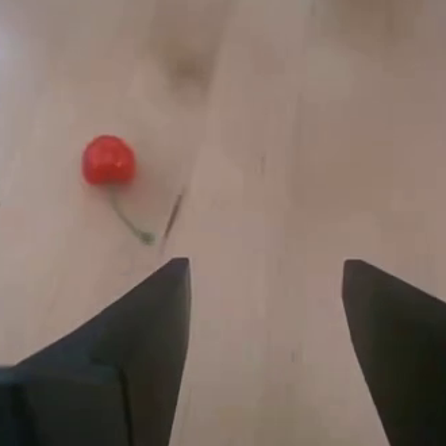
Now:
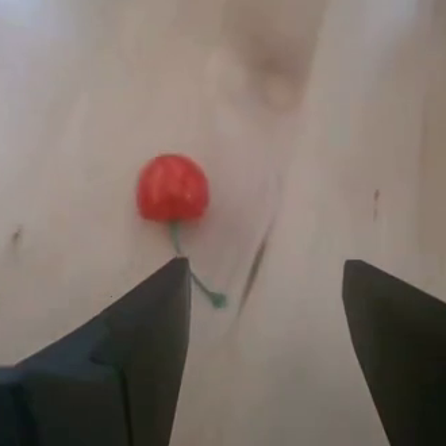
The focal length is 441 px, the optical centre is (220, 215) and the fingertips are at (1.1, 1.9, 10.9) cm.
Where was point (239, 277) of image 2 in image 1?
[162, 223]
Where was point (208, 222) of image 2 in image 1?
[138, 185]
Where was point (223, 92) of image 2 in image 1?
[147, 92]
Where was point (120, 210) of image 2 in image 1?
[70, 180]
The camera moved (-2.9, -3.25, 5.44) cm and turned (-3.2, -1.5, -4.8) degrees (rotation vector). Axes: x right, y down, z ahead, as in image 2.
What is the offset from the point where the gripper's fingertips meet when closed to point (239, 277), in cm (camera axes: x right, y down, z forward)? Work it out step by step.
In image 1: (162, 223)
Lens distortion: small
Without the rotation = (162, 223) rotated by (3.2, 1.5, 4.8) degrees = (174, 194)
Disparity in y = 194 − 277 = -83 px
Pixels from centre = 194 − 215 = -21 px
Depth = (focal length × move down − pixels from centre × move ahead) / disparity = (441 × (-3.25) − (-21) × 5.44) / (-83) = (-1433.25 − (-114.24)) / (-83) = -1319.01 / (-83) = 15.9 cm
Right of the camera = (x − centre x) × depth / focal length = (239 − 220) × 15.9 / 441 = 0.7 cm
Down from the camera = (y − centre y) × depth / focal length = (277 − 215) × 15.9 / 441 = 2.2 cm
Offset = (right, down, depth) − fingertips = (0.7, 2.2, 15.9) − (1.1, 1.9, 10.9) = (-0.4, 0.3, 5.0) cm
If I closed now, would that point be between the fingertips? no
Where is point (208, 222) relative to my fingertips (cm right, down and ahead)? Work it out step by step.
In image 1: (138, 185)
Lens distortion: small
Without the rotation = (138, 185) rotated by (3.2, 1.5, 4.8) degrees = (153, 154)
Disparity in y = 154 − 222 = -68 px
Pixels from centre = 154 − 215 = -61 px
Depth = (focal length × move down − pixels from centre × move ahead) / disparity = (441 × (-3.25) − (-61) × 5.44) / (-68) = (-1433.25 − (-331.84)) / (-68) = -1101.41 / (-68) = 16.2 cm
Right of the camera = (x − centre x) × depth / focal length = (208 − 220) × 16.2 / 441 = -0.4 cm
Down from the camera = (y − centre y) × depth / focal length = (222 − 215) × 16.2 / 441 = 0.3 cm
Offset = (right, down, depth) − fingertips = (-0.4, 0.3, 16.2) − (1.1, 1.9, 10.9) = (-1.5, -1.6, 5.3) cm
If I closed now, would that point be between the fingertips? no
